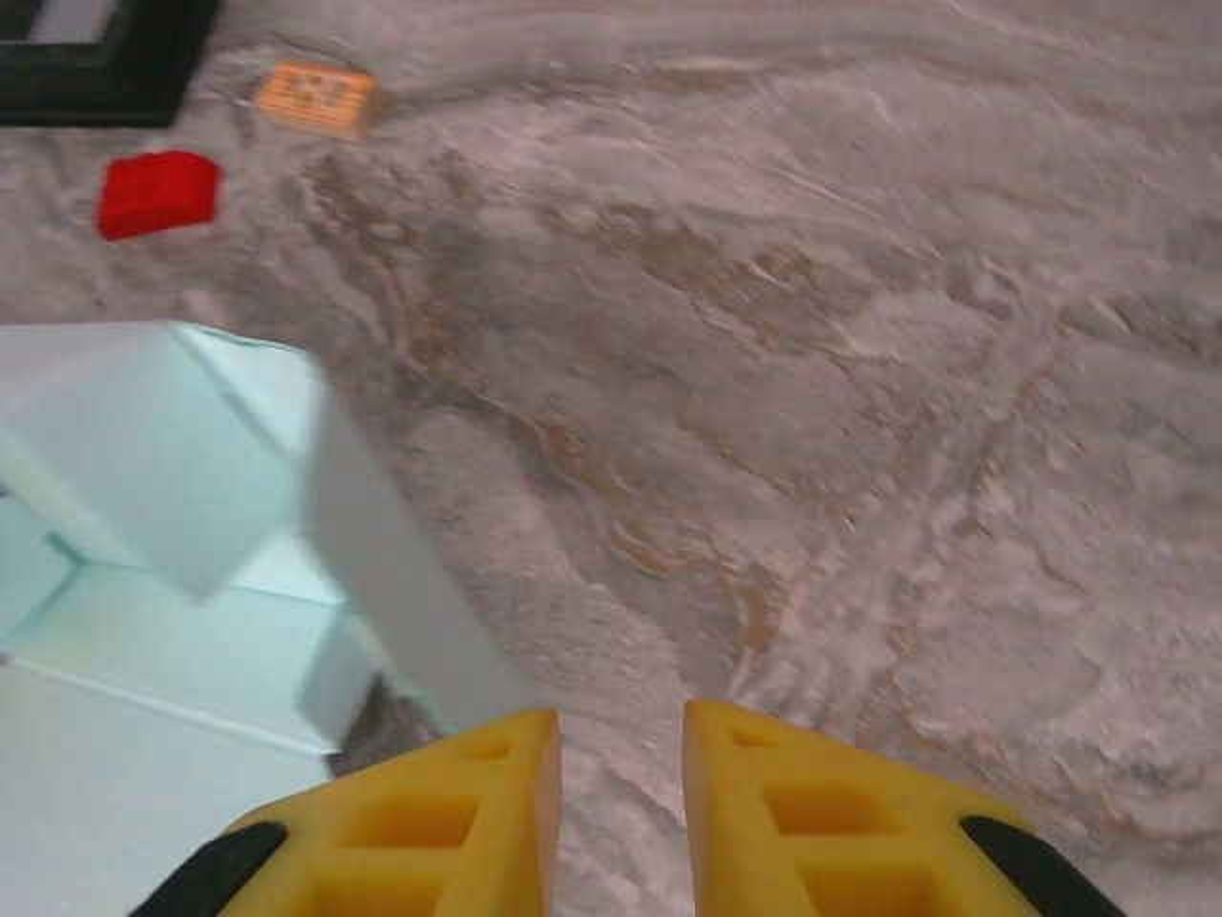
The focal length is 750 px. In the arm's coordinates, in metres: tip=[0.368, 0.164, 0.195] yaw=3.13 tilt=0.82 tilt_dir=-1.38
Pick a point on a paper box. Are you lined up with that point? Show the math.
Paper box: pixel (218, 568)
Going straight down, the gripper lands at: (729, 736)
Gap right in the image ≈ -0.089 m
Gap up in the image ≈ 0.034 m
Image right, in the arm's axes = (cos(yaw), sin(yaw)) = (cos(3.13), sin(3.13)) = (-1.000, 0.012)
Image up, in the arm's axes = (-sin(yaw), cos(yaw)) = (-0.012, -1.000)
Move = gap right * image right + gap up * image up = -0.089 * (-1.000, 0.012) + 0.034 * (-0.012, -1.000) = (0.089, -0.035) m
New position = tip + move = (0.368, 0.164) + (0.089, -0.035) = (0.457, 0.129) m
Length of the move = sqrt(0.089^2 + (-0.035)^2) = 0.096 m
Lined up (within 0.02 m)? 0.096 >= 0.02, so no
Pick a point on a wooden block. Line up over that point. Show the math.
Wooden block: pixel (308, 96)
Going straight down, the gripper lands at: (729, 736)
Gap right in the image ≈ -0.182 m
Gap up in the image ≈ 0.298 m
Image right, in the arm's axes = (cos(yaw), sin(yaw)) = (cos(3.13), sin(3.13)) = (-1.000, 0.012)
Image up, in the arm's axes = (-sin(yaw), cos(yaw)) = (-0.012, -1.000)
Move = gap right * image right + gap up * image up = -0.182 * (-1.000, 0.012) + 0.298 * (-0.012, -1.000) = (0.178, -0.300) m
New position = tip + move = (0.368, 0.164) + (0.178, -0.300) = (0.546, -0.136) m
Length of the move = sqrt(0.178^2 + (-0.300)^2) = 0.349 m
Lined up before moving (within 0.02 m)? 0.349 >= 0.02, so no
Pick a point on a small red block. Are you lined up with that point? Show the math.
Small red block: pixel (155, 191)
Going straight down, the gripper lands at: (729, 736)
Gap right in the image ≈ -0.260 m
Gap up in the image ≈ 0.254 m
Image right, in the arm's axes = (cos(yaw), sin(yaw)) = (cos(3.13), sin(3.13)) = (-1.000, 0.012)
Image up, in the arm's axes = (-sin(yaw), cos(yaw)) = (-0.012, -1.000)
Move = gap right * image right + gap up * image up = -0.260 * (-1.000, 0.012) + 0.254 * (-0.012, -1.000) = (0.257, -0.257) m
New position = tip + move = (0.368, 0.164) + (0.257, -0.257) = (0.625, -0.093) m
Length of the move = sqrt(0.257^2 + (-0.257)^2) = 0.363 m
Lined up (within 0.02 m)? 0.363 >= 0.02, so no
